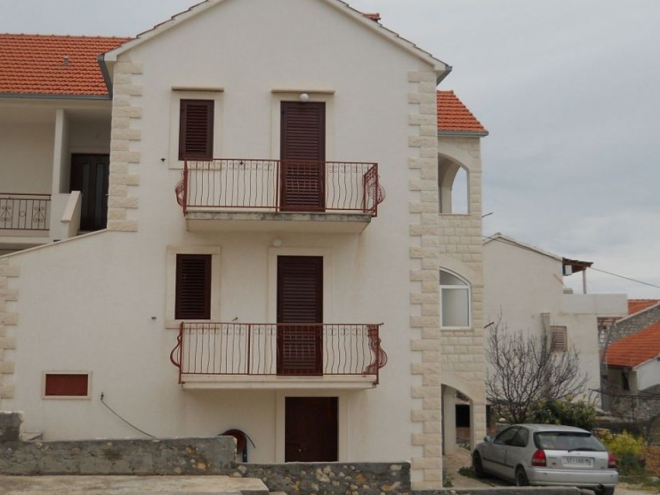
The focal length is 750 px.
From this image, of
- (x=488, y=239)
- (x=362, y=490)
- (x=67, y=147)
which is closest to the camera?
(x=362, y=490)

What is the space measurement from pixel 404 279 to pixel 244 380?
3587 mm

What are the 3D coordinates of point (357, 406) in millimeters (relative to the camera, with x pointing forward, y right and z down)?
(13757, 488, 2899)

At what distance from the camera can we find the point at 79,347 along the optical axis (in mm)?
13109

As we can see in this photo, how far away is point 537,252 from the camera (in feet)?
98.8

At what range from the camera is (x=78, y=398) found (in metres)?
13.0

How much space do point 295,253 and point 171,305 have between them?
2.46m

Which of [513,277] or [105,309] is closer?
[105,309]

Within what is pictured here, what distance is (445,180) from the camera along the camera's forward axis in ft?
62.4

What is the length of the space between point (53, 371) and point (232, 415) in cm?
323

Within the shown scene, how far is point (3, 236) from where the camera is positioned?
1582 centimetres

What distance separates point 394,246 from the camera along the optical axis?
1422cm

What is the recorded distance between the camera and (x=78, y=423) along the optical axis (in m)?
13.0

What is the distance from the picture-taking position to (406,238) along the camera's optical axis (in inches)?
561

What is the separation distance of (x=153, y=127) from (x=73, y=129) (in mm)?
4377

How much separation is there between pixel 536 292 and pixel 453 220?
13.8 metres

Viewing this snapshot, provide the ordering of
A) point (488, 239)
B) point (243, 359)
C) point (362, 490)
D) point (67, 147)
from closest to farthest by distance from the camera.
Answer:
point (362, 490) < point (243, 359) < point (67, 147) < point (488, 239)

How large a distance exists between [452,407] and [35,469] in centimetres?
1355

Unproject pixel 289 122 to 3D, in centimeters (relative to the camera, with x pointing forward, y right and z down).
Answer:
(1425, -77, -239)

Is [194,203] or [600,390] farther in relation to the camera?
[600,390]

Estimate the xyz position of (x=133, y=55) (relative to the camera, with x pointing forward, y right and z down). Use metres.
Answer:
(14.01, -3.73, -3.64)

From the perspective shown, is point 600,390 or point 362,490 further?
point 600,390

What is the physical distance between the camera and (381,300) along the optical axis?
14076 millimetres
